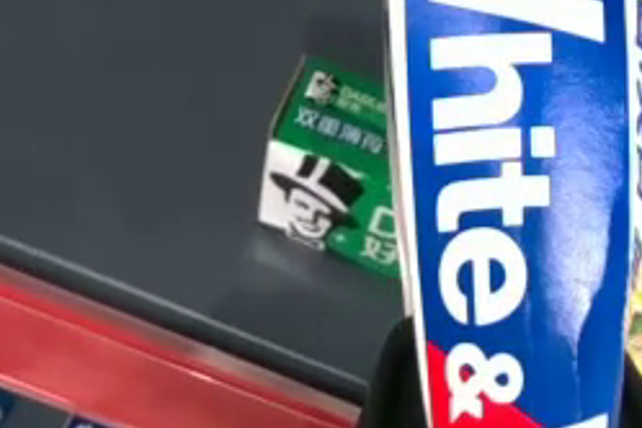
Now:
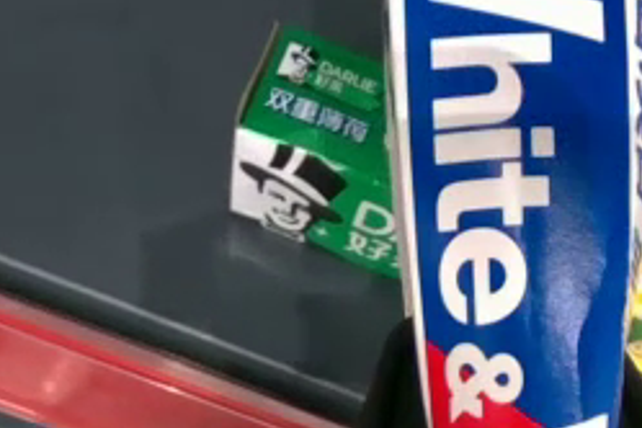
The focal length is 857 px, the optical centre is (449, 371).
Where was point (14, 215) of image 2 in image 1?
[65, 229]
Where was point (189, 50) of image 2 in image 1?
[221, 88]
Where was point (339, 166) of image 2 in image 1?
[357, 173]
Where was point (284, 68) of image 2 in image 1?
[311, 91]
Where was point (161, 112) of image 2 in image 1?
[196, 141]
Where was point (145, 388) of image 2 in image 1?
[181, 380]
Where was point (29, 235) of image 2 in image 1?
[79, 246]
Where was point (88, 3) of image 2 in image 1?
[132, 48]
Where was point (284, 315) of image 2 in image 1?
[306, 317]
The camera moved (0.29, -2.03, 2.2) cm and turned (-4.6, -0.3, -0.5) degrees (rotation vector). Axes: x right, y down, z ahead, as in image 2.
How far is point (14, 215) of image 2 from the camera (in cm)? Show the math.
Same point in image 1: (65, 229)
Lens distortion: small
With the camera's turn undone = (65, 229) rotated by (4.6, 0.3, 0.5) degrees = (66, 154)
Shift in y = 154 − 215 = -61 px
Pixels from centre = 154 − 371 = -217 px
Depth = (focal length × move down − pixels from centre × move ahead) ÷ shift = (857 × (-2.03) − (-217) × 2.2) ÷ (-61) = (-1739.71 − (-477.4)) ÷ (-61) = -1262.31 ÷ (-61) = 20.7 cm
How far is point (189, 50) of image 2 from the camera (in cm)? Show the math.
Same point in image 1: (221, 88)
Lens distortion: small
With the camera's turn undone = (221, 88) rotated by (4.6, 0.3, 0.5) degrees = (222, 8)
Shift in y = 8 − 50 = -42 px
Pixels from centre = 8 − 371 = -363 px
Depth = (focal length × move down − pixels from centre × move ahead) ÷ shift = (857 × (-2.03) − (-363) × 2.2) ÷ (-42) = (-1739.71 − (-798.6)) ÷ (-42) = -941.11 ÷ (-42) = 22.4 cm
